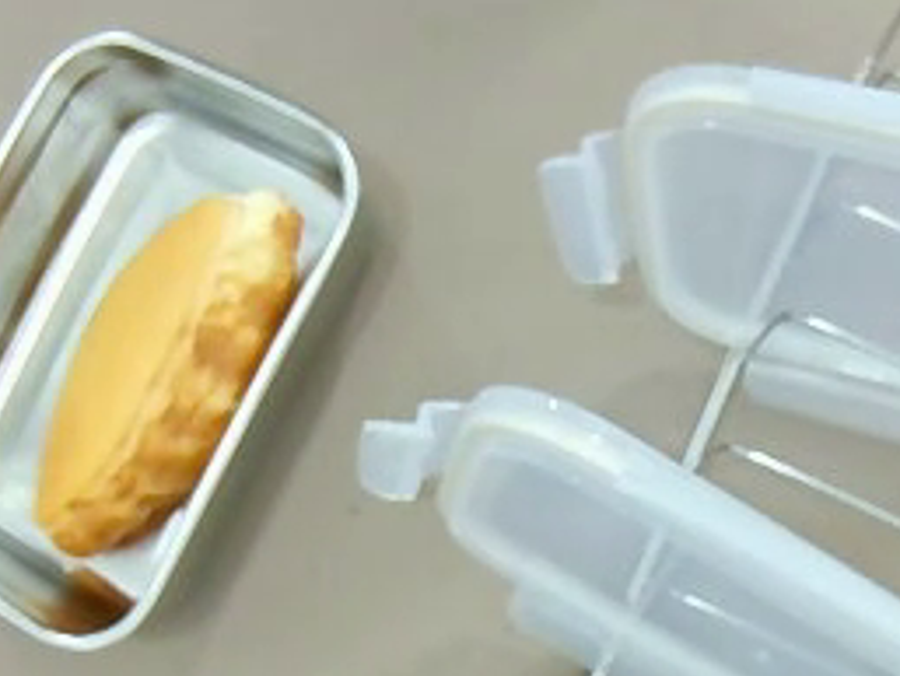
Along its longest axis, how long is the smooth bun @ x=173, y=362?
13.9 centimetres.

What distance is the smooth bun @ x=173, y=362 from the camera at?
39.8 centimetres.

